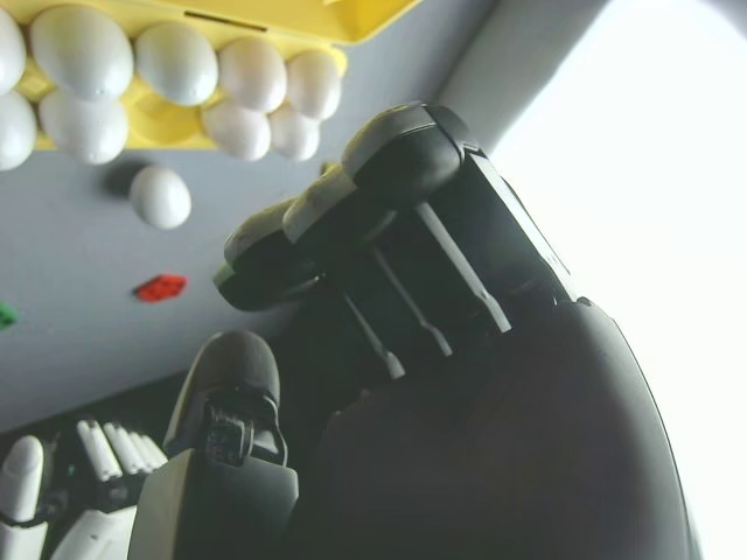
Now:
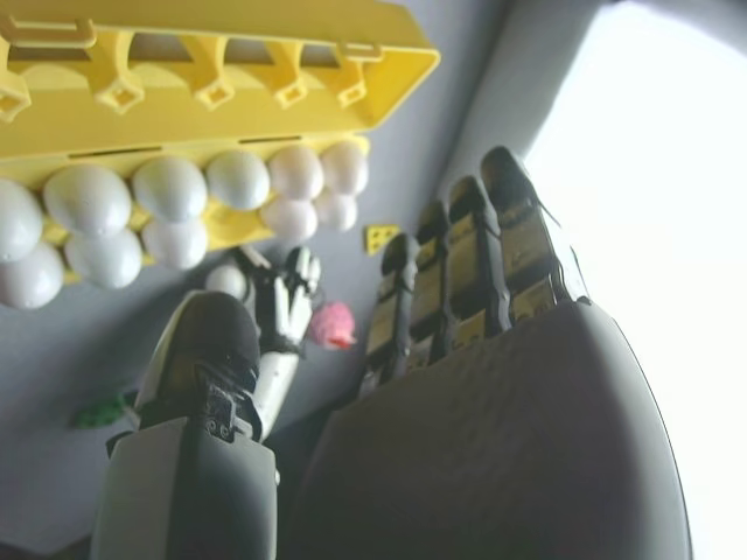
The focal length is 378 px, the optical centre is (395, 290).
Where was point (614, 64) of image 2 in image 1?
[624, 43]
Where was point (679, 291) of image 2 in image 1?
[622, 292]
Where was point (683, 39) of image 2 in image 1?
[701, 33]
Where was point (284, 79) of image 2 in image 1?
out of view
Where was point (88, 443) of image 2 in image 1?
out of view
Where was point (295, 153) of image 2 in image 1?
[256, 48]
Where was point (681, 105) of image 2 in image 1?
[677, 105]
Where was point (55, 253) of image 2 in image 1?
out of view
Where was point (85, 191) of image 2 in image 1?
out of view
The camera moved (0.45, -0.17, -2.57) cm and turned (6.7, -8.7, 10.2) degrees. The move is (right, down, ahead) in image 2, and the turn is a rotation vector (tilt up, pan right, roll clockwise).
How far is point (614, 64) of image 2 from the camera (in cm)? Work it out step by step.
Same point in image 1: (624, 43)
Lens distortion: small
Corrected for the turn = (624, 43) rotated by (-6.7, 8.7, -10.2) degrees = (642, 40)
Disparity in x = 642 − 614 = 28 px
Pixels from centre = 642 − 395 = 247 px
Depth = (focal length × move right − pixels from centre × move ahead) ÷ disparity = (378 × 0.45 − 247 × (-2.57)) ÷ 28 = (170.1 − (-634.79)) ÷ 28 = 804.89 ÷ 28 = 28.7 cm
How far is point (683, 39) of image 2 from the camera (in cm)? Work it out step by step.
Same point in image 1: (701, 33)
Lens distortion: too large to triangulate
Estimated depth ≈ 24.5 cm
